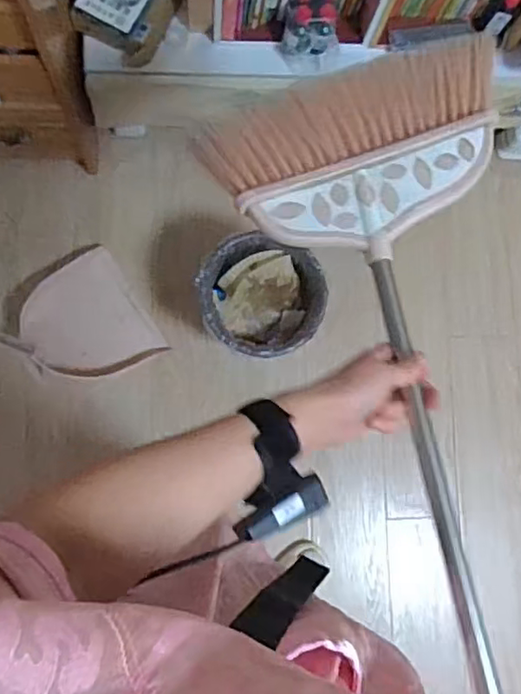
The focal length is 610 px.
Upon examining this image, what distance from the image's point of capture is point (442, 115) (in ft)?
1.872

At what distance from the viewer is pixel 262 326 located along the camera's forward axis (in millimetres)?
1224

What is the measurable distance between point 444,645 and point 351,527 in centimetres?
29.9

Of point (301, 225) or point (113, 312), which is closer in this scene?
point (301, 225)

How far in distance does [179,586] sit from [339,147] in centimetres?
41.1

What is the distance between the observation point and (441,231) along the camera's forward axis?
139.1 centimetres

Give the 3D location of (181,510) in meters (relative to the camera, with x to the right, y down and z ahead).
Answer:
(-0.049, 0.103, 0.391)

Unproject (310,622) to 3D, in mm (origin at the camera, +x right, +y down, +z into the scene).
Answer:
(35, 189, 425)

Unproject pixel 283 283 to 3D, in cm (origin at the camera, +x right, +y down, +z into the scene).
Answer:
(4.3, -12.1, 116.8)

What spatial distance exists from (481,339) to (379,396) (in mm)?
986

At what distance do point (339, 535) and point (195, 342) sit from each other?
51.8 centimetres

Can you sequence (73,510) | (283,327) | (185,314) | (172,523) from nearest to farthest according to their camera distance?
(73,510) < (172,523) < (283,327) < (185,314)

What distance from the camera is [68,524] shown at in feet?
1.099

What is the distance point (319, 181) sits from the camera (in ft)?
1.850

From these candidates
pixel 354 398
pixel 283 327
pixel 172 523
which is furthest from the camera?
pixel 283 327

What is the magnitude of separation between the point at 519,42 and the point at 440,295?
0.531 metres

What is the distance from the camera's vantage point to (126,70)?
112.5cm

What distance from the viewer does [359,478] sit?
1334mm

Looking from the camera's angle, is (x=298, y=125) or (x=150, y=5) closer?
(x=298, y=125)

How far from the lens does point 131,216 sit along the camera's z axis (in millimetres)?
1305

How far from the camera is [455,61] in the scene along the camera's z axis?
1.915 feet

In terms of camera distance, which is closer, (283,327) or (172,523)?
(172,523)

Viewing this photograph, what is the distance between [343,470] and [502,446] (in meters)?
0.368
